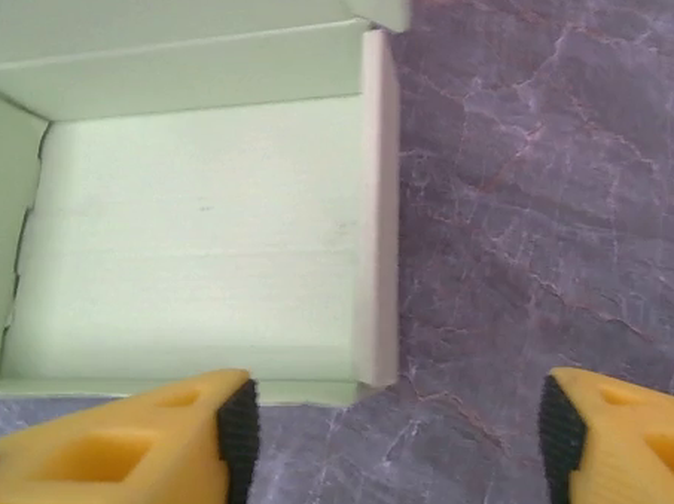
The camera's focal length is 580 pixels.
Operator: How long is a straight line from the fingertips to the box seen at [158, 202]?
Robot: Roughly 6.1 inches.
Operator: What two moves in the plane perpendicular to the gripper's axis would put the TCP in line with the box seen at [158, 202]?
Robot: Left: 3.5 inches; down: 1.2 inches.
